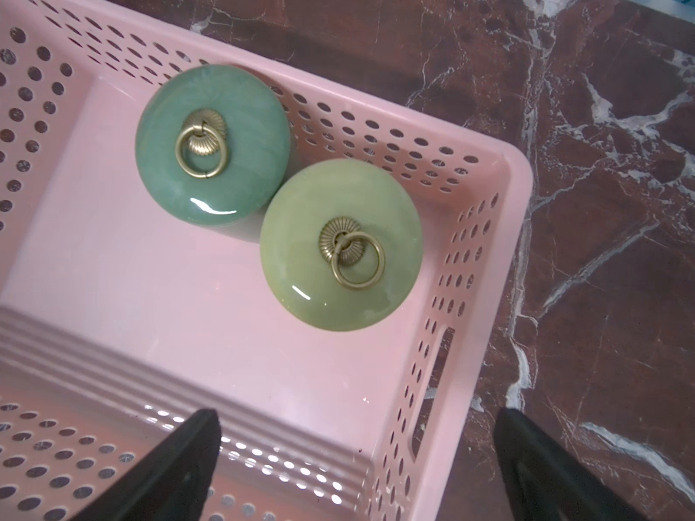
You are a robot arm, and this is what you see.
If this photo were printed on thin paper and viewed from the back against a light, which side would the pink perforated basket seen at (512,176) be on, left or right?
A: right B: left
B
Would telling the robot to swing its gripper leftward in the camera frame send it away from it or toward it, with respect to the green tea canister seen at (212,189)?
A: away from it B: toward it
B
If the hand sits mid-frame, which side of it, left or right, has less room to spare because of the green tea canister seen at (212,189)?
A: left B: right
A
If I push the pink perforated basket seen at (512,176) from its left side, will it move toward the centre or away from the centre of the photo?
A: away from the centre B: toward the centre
A
